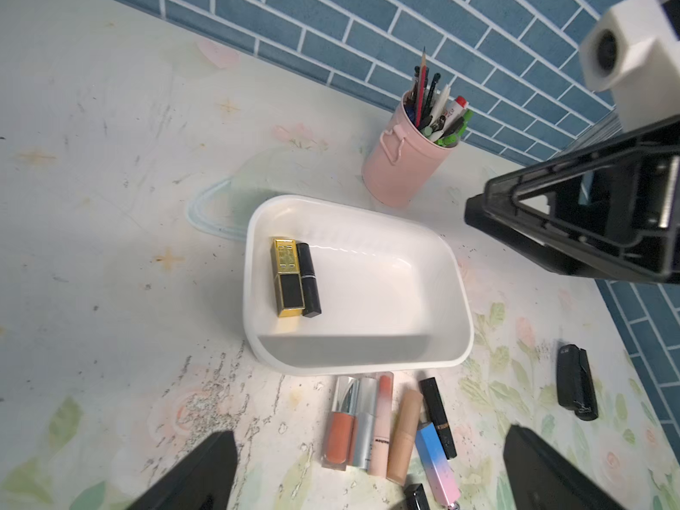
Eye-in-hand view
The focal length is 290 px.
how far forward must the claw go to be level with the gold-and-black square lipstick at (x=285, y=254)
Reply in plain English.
Around 21.6 centimeters to go.
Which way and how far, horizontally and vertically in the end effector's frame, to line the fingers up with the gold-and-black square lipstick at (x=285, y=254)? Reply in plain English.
It's 8.8 centimeters to the left and 3.6 centimeters down in the gripper's frame.
